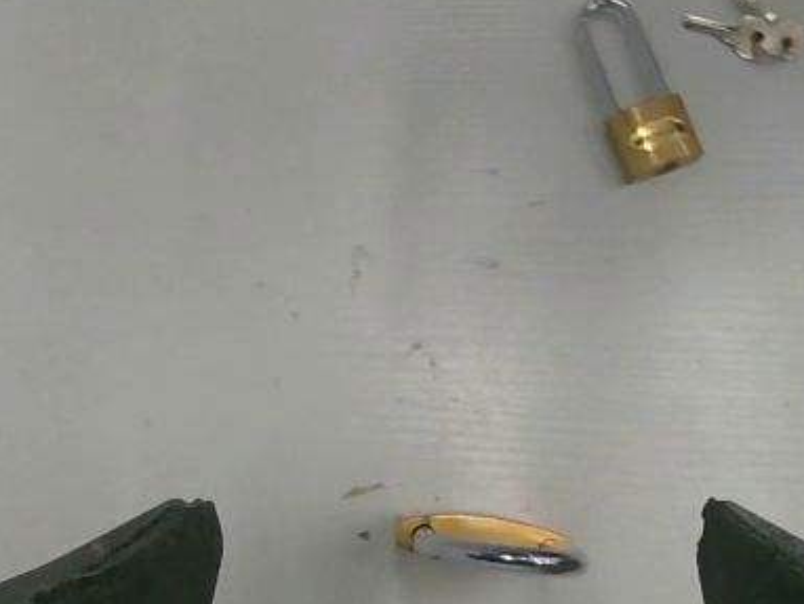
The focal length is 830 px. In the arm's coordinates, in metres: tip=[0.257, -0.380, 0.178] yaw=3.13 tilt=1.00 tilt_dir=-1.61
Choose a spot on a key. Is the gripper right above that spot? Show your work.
Key: at (744, 36)
Going straight down, the gripper lands at: (441, 518)
Error right in the picture: about 0.120 m
Error up in the picture: about 0.190 m
Picture right, in the arm's axes = (cos(yaw), sin(yaw)) = (cos(3.13), sin(3.13)) = (-1.000, 0.012)
Picture up, in the arm's axes = (-sin(yaw), cos(yaw)) = (-0.012, -1.000)
Move = error right * picture right + error up * picture up = 0.120 * (-1.000, 0.012) + 0.190 * (-0.012, -1.000) = (-0.122, -0.189) m
Target = tip + move = (0.257, -0.380) + (-0.122, -0.189) = (0.135, -0.569) m
Distance to move = sqrt((-0.122)^2 + (-0.189)^2) = 0.225 m
Lined up (within 0.02 m)? 0.225 >= 0.02, so no
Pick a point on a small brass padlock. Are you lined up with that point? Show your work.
Small brass padlock: at (655, 142)
Going straight down, the gripper lands at: (441, 518)
Error right in the picture: about 0.080 m
Error up in the picture: about 0.142 m
Picture right, in the arm's axes = (cos(yaw), sin(yaw)) = (cos(3.13), sin(3.13)) = (-1.000, 0.012)
Picture up, in the arm's axes = (-sin(yaw), cos(yaw)) = (-0.012, -1.000)
Move = error right * picture right + error up * picture up = 0.080 * (-1.000, 0.012) + 0.142 * (-0.012, -1.000) = (-0.082, -0.141) m
Target = tip + move = (0.257, -0.380) + (-0.082, -0.141) = (0.175, -0.521) m
Distance to move = sqrt((-0.082)^2 + (-0.141)^2) = 0.163 m
Lined up (within 0.02 m)? 0.163 >= 0.02, so no
